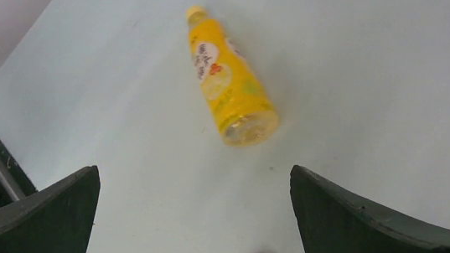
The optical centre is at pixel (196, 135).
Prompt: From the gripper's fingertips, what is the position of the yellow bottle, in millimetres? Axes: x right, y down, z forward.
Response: 53, -36, 197

